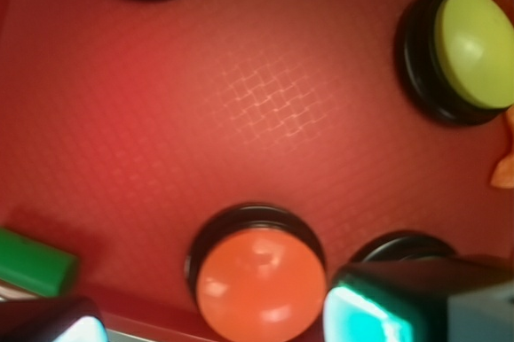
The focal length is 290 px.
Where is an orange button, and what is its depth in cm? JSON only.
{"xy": [261, 281], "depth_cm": 15.8}
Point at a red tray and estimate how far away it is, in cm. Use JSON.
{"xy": [114, 119], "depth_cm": 17.2}
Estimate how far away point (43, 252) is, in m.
0.175
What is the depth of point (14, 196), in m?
0.181
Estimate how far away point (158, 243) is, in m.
0.187
